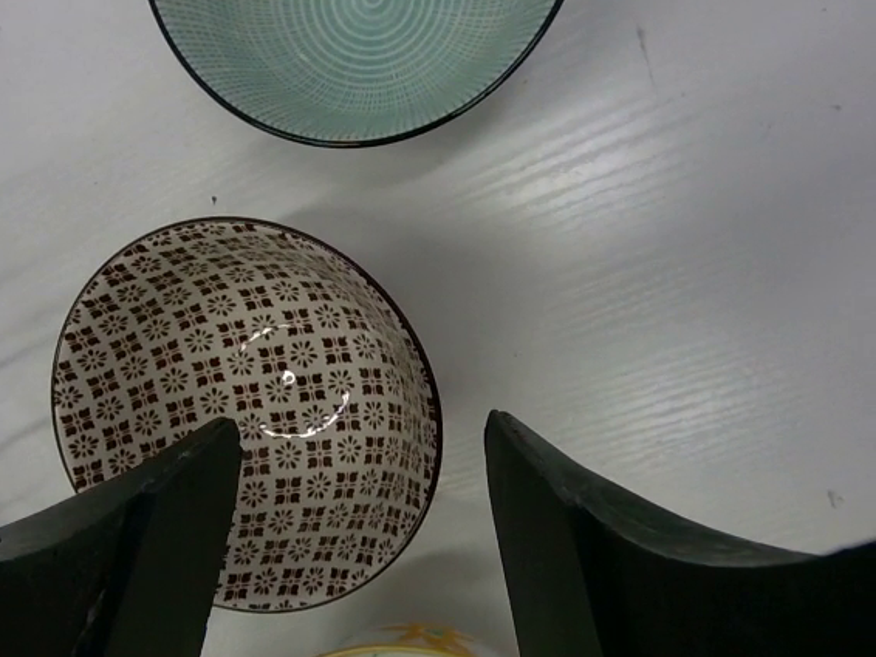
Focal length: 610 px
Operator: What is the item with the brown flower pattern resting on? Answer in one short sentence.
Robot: It is resting on a white surface.
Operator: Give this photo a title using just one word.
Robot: Bowls
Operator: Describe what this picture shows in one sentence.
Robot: Two dark gripper fingers reach over a white surface that holds a brown-patterned bowl, part of a pale green bowl with a dark rim, and the edge of a yellow-rimmed item.
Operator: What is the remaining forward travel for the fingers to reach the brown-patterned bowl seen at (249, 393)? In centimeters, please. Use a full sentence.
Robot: To be level with the brown-patterned bowl seen at (249, 393), the gripper must still advance 5.1 centimeters.
